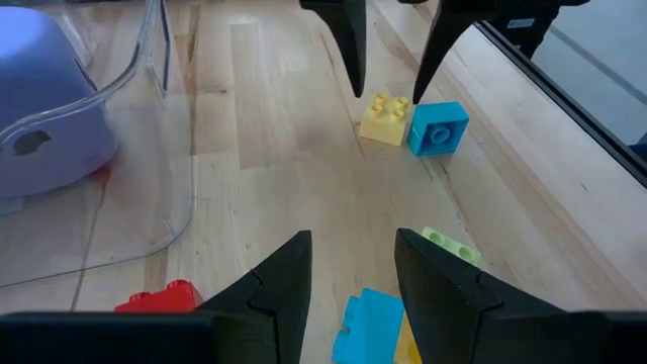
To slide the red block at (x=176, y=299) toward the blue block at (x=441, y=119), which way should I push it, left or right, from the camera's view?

right

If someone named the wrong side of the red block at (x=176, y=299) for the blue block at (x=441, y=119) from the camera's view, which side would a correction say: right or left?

right

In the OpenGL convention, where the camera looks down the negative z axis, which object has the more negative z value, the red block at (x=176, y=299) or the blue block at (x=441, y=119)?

the blue block

